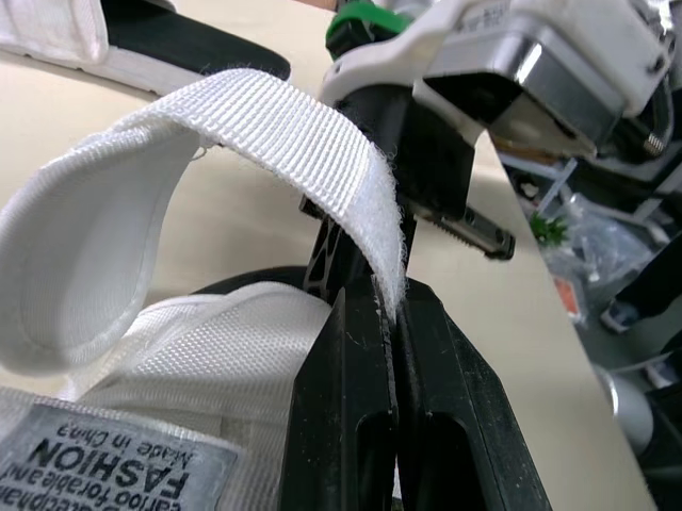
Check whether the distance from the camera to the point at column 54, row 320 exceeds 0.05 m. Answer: Yes
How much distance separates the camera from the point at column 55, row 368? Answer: Somewhere near 0.097 m.
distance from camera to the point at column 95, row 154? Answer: The point at column 95, row 154 sits about 0.069 m away.
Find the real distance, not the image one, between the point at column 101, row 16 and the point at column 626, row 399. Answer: That's roughly 0.464 m.
